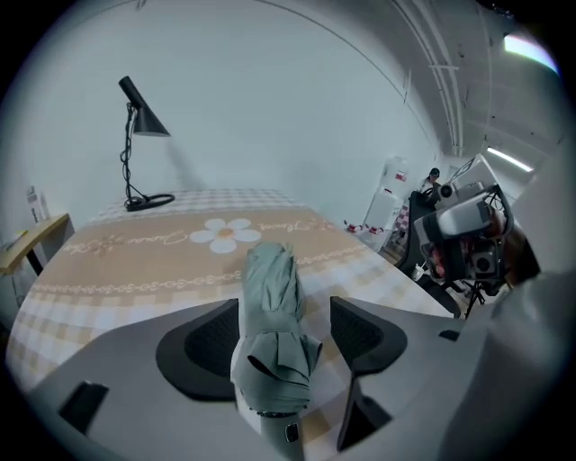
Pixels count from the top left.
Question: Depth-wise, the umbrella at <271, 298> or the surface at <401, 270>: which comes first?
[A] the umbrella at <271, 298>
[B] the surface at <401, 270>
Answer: [A] the umbrella at <271, 298>

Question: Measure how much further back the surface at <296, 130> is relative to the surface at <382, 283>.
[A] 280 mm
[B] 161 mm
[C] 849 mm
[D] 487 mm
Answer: [D] 487 mm

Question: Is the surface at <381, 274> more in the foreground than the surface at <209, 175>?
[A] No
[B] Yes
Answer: [B] Yes

